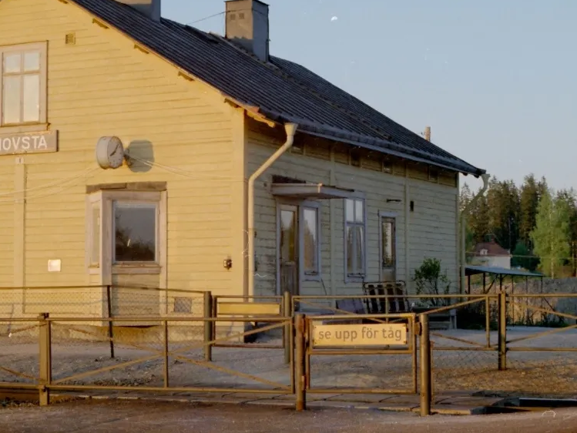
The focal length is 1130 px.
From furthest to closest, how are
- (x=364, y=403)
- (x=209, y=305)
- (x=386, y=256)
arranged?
(x=386, y=256) → (x=209, y=305) → (x=364, y=403)

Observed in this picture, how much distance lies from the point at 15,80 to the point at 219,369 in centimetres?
1136

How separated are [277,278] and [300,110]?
3613 mm

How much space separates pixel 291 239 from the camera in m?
22.3

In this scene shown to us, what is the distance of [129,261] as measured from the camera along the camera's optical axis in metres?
21.1

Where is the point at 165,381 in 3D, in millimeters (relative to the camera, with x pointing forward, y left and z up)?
(13330, 1458, -1955)

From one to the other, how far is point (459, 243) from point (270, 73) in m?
7.55

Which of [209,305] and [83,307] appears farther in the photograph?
[83,307]

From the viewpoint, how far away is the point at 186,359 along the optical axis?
13583 mm

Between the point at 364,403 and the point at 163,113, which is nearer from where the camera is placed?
the point at 364,403

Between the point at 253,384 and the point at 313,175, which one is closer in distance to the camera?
the point at 253,384

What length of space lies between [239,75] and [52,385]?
1135 centimetres

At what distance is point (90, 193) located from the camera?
2136 centimetres

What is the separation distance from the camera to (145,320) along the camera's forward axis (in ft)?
44.9

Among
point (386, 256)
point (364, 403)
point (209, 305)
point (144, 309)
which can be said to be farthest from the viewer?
point (386, 256)

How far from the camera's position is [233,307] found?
1929 cm

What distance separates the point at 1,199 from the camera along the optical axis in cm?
2232

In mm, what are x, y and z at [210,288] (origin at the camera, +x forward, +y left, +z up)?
(20477, 1413, -1308)

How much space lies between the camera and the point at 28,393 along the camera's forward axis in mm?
14327

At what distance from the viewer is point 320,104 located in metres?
26.3

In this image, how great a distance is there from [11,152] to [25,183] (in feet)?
2.33

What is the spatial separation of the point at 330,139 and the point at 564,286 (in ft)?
78.9

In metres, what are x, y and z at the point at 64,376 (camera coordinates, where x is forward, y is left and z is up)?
(16.13, 3.23, -2.30)
